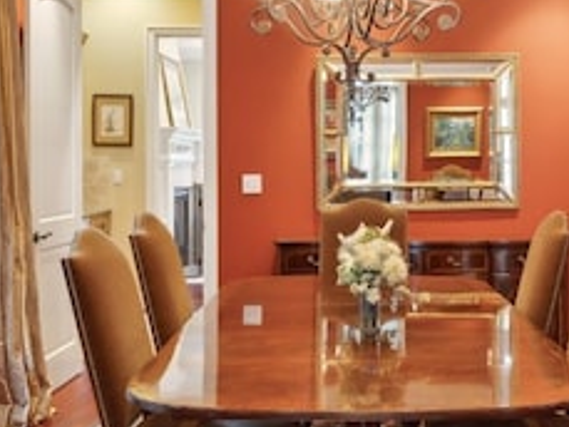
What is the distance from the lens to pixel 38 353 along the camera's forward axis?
428cm

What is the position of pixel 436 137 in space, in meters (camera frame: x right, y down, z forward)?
(0.90, -0.45, 4.99)

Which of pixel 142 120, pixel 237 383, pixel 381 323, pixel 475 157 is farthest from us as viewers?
pixel 142 120

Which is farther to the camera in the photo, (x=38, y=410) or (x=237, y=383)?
(x=38, y=410)

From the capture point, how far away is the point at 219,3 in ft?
16.4

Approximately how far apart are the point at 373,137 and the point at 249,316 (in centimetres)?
234

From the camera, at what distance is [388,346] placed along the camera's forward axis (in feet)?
7.88

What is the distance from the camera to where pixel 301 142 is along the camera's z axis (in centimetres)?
501

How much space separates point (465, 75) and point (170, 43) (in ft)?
13.1

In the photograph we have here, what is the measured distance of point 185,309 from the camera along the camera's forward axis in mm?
3313

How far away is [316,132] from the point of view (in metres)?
4.98

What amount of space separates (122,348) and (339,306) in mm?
882

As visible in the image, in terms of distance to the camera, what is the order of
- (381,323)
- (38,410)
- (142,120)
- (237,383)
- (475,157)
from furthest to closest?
(142,120)
(475,157)
(38,410)
(381,323)
(237,383)

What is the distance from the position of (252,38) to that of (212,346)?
2.91 m

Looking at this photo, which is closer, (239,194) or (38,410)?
(38,410)

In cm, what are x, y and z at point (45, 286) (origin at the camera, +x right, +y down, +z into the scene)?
(-122, 37, 464)

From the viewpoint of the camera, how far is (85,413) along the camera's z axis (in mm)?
4369

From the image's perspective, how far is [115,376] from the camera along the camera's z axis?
2391 mm

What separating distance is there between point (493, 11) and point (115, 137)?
3281mm

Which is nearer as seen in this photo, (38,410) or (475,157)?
(38,410)

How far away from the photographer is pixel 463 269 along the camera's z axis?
471 centimetres

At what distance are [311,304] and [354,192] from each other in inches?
76.9

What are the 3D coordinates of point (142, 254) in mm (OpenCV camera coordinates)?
(-476, 137, 3023)
